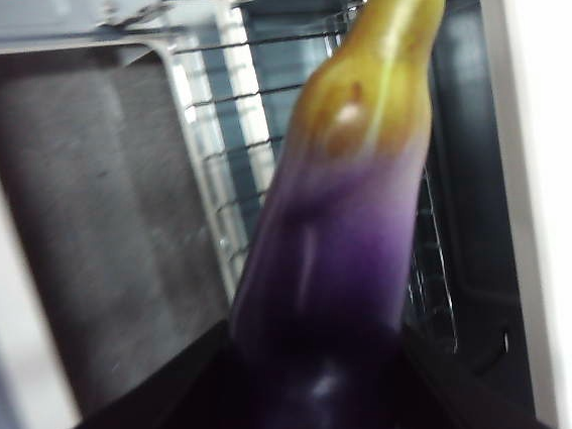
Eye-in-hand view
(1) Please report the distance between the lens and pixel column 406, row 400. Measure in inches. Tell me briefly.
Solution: In this image, the depth of pixel column 406, row 400 is roughly 3.7 inches.
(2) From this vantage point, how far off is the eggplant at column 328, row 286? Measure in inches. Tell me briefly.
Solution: The camera is separated from the eggplant at column 328, row 286 by 3.4 inches.
